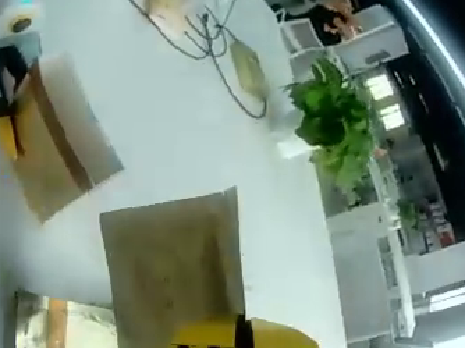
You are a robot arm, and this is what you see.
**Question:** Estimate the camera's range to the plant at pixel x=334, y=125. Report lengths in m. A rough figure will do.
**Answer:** 0.79 meters

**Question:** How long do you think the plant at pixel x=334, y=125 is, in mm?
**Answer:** 304 millimeters

